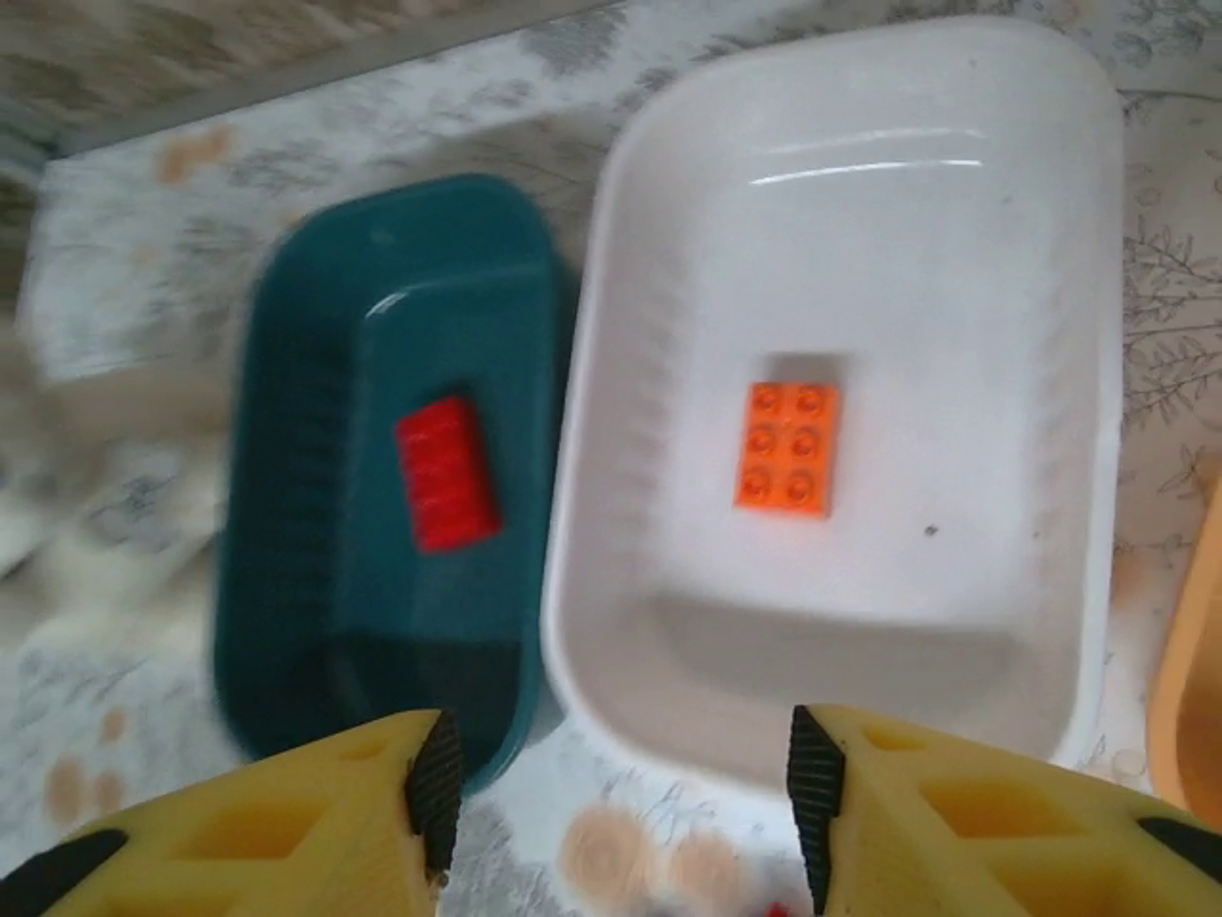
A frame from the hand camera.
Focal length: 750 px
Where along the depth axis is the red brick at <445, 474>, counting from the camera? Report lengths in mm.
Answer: 333 millimeters
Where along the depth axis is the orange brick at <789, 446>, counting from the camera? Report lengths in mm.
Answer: 273 millimeters
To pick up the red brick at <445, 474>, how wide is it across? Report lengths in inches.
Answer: 1.5 inches
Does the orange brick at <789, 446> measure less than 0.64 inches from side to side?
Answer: nope
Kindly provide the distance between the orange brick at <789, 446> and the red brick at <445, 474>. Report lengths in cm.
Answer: 15.2 centimeters
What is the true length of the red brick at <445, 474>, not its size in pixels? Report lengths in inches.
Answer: 2.6 inches
